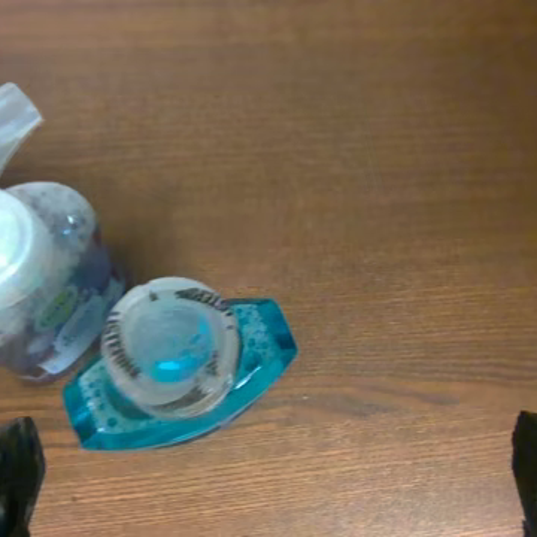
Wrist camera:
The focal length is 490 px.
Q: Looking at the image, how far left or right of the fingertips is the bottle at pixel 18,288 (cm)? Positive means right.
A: -8.6
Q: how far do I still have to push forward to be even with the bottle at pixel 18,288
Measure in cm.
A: 7.8
